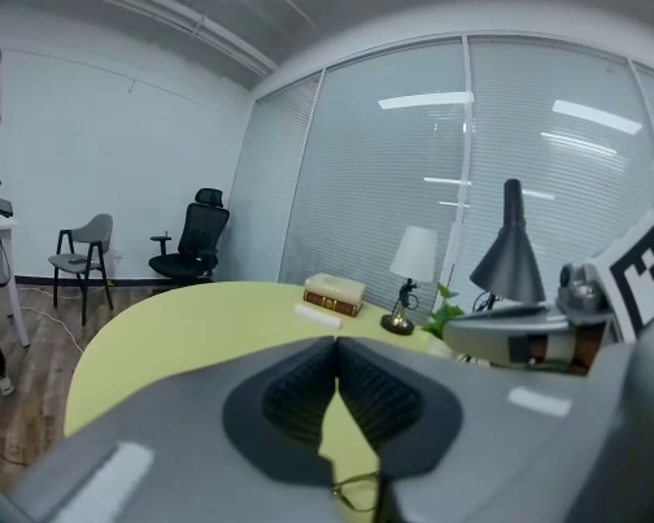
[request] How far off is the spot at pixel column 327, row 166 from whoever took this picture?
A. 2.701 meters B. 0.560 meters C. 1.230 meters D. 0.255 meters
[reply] C. 1.230 meters
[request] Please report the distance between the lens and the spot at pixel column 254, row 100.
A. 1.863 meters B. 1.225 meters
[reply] A. 1.863 meters
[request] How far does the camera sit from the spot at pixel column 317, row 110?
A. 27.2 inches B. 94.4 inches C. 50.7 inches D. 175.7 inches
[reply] C. 50.7 inches
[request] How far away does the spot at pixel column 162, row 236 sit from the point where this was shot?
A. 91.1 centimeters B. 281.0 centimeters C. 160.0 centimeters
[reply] C. 160.0 centimeters
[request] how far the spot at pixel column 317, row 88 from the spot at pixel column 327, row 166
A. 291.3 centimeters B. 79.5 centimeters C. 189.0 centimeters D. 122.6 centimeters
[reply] B. 79.5 centimeters
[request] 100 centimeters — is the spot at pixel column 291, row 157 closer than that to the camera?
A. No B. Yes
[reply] A. No
